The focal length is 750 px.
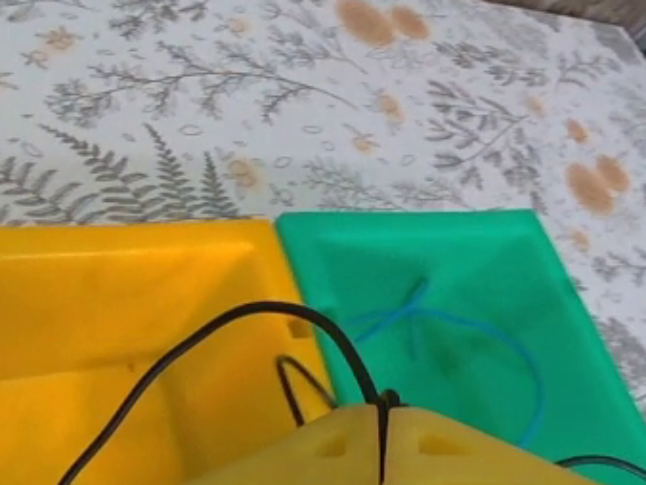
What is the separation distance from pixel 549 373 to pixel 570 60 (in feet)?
1.194

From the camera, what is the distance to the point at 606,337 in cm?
40.4

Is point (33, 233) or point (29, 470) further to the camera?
point (29, 470)

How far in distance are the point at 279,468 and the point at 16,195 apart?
22.3 cm

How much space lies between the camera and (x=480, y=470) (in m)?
0.075

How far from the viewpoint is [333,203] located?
1.150 ft

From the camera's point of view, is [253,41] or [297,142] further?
[253,41]

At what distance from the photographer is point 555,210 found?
1.449ft

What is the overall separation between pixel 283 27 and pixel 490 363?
0.703 feet

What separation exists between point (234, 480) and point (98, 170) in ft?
0.776

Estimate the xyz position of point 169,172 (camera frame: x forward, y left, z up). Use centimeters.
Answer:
(31.1, 6.3, 2.9)

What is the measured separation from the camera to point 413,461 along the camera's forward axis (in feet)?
0.258

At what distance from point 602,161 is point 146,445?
382 millimetres

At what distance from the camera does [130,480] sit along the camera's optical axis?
0.239 meters

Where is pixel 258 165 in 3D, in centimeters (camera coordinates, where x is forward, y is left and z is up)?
(33.9, 2.9, 3.5)

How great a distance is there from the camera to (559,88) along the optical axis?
1.739 feet

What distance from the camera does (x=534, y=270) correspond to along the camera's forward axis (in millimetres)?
281

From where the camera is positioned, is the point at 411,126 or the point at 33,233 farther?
the point at 411,126

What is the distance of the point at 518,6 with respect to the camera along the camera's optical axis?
0.586m

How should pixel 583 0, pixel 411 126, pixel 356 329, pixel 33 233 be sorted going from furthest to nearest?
pixel 583 0 > pixel 411 126 > pixel 356 329 > pixel 33 233

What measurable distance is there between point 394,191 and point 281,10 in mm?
124

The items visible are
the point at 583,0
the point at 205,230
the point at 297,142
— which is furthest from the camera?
the point at 583,0

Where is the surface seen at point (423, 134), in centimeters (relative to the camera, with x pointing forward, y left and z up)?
(41.5, -5.7, 6.1)
